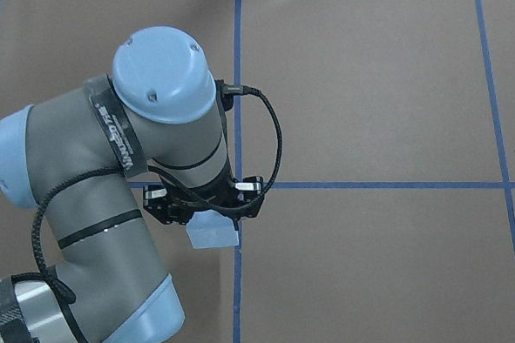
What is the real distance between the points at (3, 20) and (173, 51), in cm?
66.3
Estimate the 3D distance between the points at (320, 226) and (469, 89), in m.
0.346
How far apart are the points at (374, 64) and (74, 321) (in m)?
0.695
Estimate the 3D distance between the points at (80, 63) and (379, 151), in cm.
49.4
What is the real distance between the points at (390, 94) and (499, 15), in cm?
25.2
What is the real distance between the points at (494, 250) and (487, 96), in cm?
26.3
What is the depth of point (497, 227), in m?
0.881
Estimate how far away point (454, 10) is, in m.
1.021
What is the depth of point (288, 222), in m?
0.880
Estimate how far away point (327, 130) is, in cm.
93.7
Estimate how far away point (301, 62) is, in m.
0.979
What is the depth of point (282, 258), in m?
0.860
